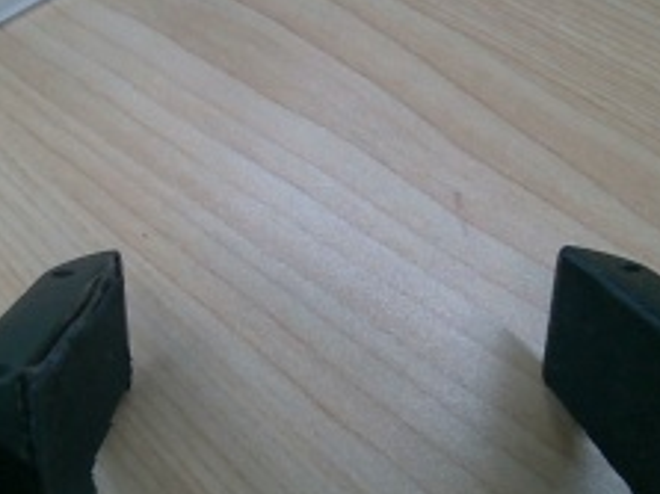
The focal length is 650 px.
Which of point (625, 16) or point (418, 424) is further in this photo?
point (625, 16)

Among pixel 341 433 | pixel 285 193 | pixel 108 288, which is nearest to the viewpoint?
pixel 108 288

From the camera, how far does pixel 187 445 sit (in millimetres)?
99

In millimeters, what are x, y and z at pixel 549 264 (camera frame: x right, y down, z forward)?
(39, 3, 120)

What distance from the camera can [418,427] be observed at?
10.3 cm

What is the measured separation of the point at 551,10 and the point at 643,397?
108 millimetres

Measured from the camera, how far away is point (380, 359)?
108mm

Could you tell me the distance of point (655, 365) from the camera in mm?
73

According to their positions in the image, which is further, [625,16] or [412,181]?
[625,16]

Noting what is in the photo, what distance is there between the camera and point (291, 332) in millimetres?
110

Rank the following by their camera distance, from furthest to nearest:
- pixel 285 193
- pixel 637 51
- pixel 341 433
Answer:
1. pixel 637 51
2. pixel 285 193
3. pixel 341 433

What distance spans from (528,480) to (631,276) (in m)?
0.037

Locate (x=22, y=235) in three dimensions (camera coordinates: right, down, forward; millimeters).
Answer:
(-57, -2, 115)

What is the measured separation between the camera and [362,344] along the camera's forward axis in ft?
0.358

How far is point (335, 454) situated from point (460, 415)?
2.1cm

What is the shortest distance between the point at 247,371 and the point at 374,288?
27 mm

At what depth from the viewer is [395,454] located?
0.101m

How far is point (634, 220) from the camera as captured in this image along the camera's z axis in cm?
12.5

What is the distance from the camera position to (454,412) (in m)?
0.105

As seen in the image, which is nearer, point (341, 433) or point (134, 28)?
point (341, 433)

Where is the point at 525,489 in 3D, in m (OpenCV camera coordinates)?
(0.029, 0.037, 0.100)

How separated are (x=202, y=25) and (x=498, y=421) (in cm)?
10.4

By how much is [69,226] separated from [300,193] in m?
0.044
